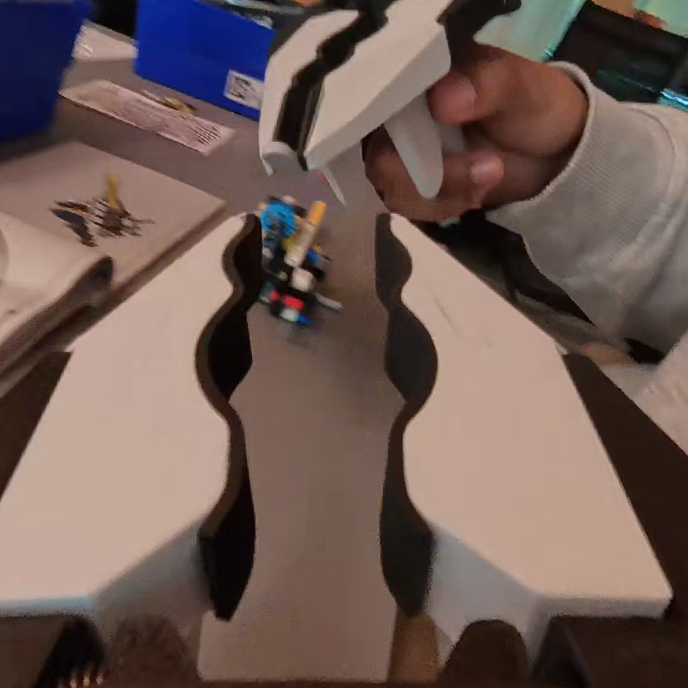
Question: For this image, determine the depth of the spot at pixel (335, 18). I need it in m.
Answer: 0.234 metres

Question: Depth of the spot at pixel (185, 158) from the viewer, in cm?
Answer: 55.8 centimetres

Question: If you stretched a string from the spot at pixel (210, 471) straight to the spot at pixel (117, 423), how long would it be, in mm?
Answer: 14 millimetres

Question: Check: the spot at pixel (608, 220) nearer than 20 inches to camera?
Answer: Yes

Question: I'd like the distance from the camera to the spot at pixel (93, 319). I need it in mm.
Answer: 320 millimetres

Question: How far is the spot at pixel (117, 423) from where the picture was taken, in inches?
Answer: 3.3 inches

